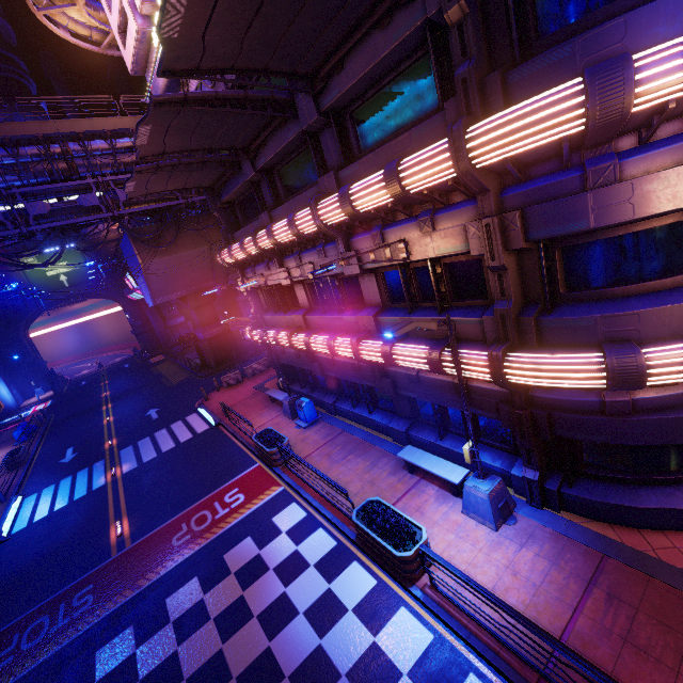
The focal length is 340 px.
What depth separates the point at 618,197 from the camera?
5.91 m

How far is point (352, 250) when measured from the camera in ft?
37.1

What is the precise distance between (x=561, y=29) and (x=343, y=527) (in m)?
12.6

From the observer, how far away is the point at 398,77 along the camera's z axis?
8.48 meters

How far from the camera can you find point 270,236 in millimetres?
13367

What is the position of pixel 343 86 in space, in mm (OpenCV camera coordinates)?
(42, -6725, 9023)

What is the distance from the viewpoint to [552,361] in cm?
698

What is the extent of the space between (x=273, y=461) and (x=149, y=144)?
12362mm

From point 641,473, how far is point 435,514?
514cm

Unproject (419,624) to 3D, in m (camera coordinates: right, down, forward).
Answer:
(1.74, 6.30, 7.59)

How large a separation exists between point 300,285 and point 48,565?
14.9 metres

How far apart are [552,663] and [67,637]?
12623mm

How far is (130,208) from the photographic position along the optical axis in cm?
2422

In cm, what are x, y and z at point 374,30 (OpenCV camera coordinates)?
(74, -706, 775)

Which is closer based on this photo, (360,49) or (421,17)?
(421,17)

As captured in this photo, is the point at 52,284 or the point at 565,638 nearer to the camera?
the point at 565,638

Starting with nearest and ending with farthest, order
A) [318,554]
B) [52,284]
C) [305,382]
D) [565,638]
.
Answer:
[565,638], [318,554], [305,382], [52,284]

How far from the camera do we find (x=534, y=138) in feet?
18.8

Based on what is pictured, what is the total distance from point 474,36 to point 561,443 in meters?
9.13

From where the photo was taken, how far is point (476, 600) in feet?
24.8

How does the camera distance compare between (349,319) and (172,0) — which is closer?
(172,0)

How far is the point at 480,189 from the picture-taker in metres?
7.06

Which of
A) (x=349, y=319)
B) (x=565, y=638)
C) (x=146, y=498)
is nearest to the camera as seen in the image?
(x=565, y=638)
